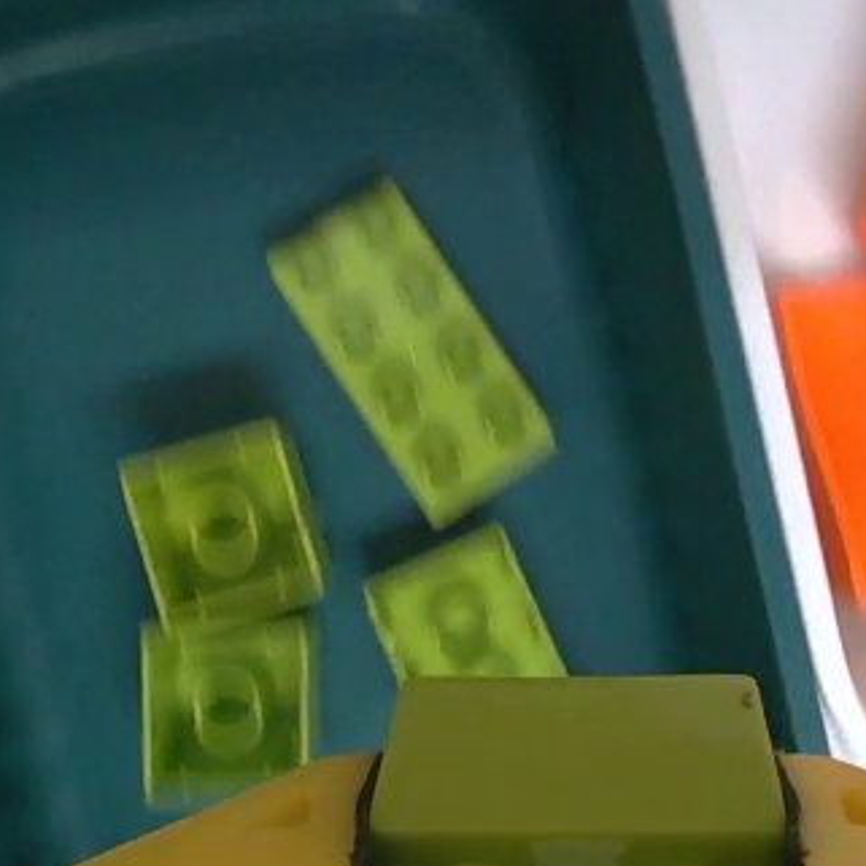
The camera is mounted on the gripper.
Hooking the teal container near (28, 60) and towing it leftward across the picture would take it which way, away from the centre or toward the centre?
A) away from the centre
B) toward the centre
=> A) away from the centre
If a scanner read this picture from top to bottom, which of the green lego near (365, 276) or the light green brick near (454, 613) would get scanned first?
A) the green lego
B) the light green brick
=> A) the green lego
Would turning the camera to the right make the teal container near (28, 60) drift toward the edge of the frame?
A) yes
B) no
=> A) yes
